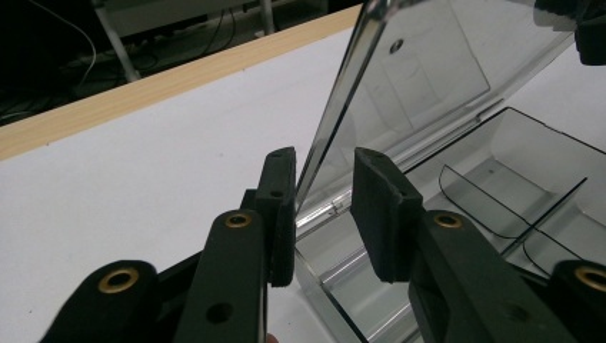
**Which is further into the scene, the spot at pixel <555, 163> or the spot at pixel <209, 85>?**
spot at pixel <209, 85>

**When you look at this picture and think about how far things are from the camera, which would you say is nearer, the spot at pixel <82, 33> or the spot at pixel <542, 195>?**
spot at pixel <542, 195>

**am i right that the spot at pixel <70, 117> is further from camera than the spot at pixel <195, 219>**
Yep

